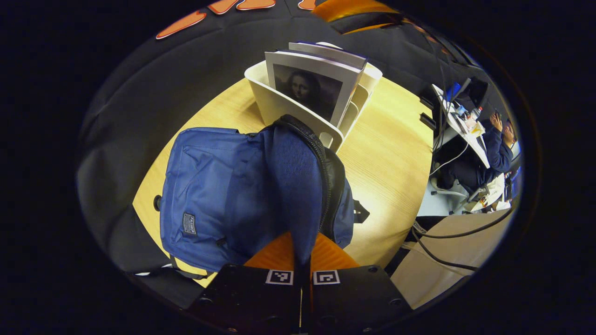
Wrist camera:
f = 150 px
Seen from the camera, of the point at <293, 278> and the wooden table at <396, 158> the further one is the wooden table at <396, 158>.
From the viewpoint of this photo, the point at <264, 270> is 0.07 meters away.
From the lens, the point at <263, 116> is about 0.32 meters away.
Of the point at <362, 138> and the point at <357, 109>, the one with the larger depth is the point at <362, 138>.
